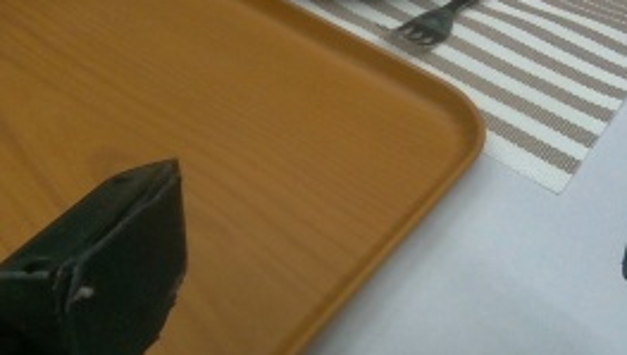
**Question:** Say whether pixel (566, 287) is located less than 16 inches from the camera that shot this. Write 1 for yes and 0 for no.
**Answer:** 1

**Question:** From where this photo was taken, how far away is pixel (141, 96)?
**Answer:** It's about 231 millimeters away.

